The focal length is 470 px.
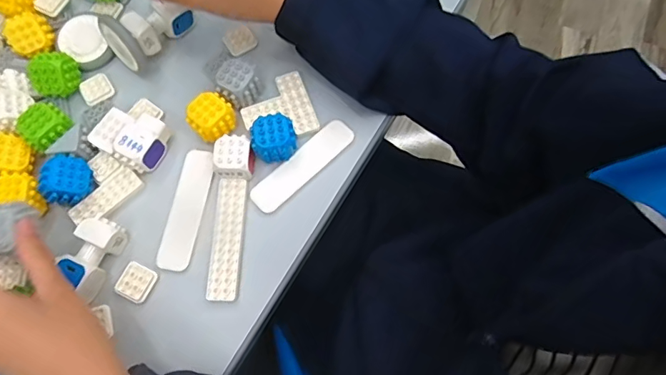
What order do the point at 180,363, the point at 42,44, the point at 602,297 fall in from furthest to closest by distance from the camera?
the point at 42,44 → the point at 180,363 → the point at 602,297

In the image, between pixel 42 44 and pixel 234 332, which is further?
pixel 42 44

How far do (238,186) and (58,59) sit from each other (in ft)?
0.655

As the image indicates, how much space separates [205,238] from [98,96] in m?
0.176

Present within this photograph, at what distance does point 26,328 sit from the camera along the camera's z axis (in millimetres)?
286

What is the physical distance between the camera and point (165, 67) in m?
0.460

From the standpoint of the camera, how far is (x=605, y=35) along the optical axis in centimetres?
133.0

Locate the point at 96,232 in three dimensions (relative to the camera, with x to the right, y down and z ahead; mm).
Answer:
(-189, 36, 378)

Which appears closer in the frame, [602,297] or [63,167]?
[602,297]

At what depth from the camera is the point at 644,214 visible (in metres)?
0.264

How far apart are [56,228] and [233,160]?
160 mm

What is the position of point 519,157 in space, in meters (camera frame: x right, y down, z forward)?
(0.154, -0.024, 0.390)

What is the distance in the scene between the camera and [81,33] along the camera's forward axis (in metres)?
0.455

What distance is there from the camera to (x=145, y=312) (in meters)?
0.380

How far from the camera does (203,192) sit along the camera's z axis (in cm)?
41.1

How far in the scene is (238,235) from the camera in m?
0.397

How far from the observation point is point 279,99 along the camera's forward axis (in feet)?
1.438

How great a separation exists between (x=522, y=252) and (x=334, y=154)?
0.180 metres

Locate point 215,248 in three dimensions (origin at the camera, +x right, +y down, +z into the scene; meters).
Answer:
(-0.098, 0.051, 0.393)

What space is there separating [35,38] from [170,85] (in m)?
0.129

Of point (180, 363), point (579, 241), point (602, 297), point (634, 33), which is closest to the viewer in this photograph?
point (602, 297)

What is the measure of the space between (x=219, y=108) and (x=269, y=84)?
0.059 m

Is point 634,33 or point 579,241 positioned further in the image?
point 634,33
